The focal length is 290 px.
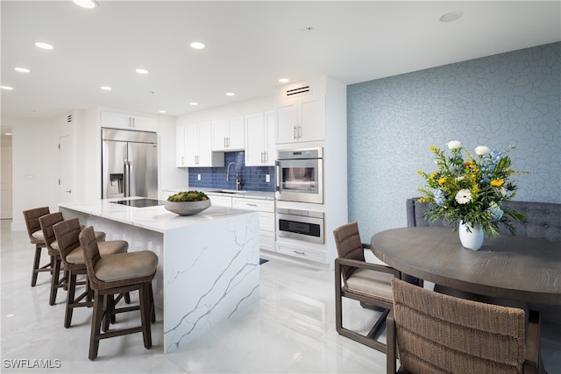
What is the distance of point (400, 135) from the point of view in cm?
370

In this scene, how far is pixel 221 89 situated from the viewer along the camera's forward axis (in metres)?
4.28

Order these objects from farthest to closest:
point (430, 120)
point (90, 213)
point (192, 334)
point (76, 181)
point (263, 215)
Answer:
point (76, 181) → point (263, 215) → point (430, 120) → point (90, 213) → point (192, 334)

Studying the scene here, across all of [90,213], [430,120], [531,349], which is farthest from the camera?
[430,120]

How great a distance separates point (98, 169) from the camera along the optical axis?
516 cm

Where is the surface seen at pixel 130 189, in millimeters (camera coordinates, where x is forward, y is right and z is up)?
(5547, -2893, -51)

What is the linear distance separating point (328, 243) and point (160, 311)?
2.07 metres

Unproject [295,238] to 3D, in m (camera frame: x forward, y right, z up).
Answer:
(3.99, 0.21, -0.72)

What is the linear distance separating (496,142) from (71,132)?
690cm

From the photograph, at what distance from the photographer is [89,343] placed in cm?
204

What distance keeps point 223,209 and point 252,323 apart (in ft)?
3.61

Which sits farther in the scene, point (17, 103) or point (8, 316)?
point (17, 103)

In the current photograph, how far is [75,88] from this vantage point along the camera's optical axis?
4105 mm

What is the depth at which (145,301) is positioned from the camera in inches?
80.3

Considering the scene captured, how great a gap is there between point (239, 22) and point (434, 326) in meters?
2.43

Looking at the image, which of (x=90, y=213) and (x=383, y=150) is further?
(x=383, y=150)

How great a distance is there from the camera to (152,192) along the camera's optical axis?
5.92 meters

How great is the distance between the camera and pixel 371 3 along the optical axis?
211 centimetres

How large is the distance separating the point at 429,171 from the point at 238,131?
120 inches

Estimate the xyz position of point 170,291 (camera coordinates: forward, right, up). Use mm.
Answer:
(2045, -780, -740)

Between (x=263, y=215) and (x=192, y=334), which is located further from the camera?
(x=263, y=215)

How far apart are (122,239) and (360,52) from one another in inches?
127

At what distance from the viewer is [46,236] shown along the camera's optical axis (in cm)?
260
